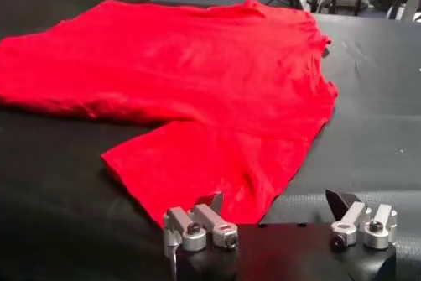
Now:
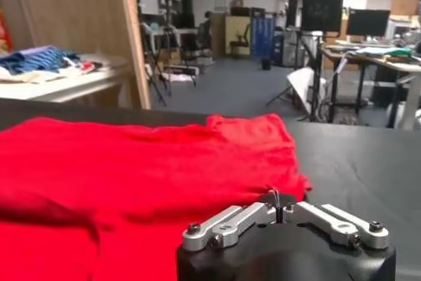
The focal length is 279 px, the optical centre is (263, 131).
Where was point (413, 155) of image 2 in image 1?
[406, 39]
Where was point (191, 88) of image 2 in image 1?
out of view
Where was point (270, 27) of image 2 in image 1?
out of view
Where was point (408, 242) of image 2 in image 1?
[393, 87]
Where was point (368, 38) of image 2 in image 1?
out of view
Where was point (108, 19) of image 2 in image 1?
out of view
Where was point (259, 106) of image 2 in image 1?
hidden
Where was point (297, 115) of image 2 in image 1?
hidden
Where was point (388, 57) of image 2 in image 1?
out of view
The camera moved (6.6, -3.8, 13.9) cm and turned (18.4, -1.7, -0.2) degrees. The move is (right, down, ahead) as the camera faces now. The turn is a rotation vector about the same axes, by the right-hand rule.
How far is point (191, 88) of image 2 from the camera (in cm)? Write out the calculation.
Match in image 1: out of view, so can't triangulate
Estimated depth ≈ 407.7 cm
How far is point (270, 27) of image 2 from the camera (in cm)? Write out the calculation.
Match in image 1: out of view, so can't triangulate
Estimated depth ≈ 699.1 cm
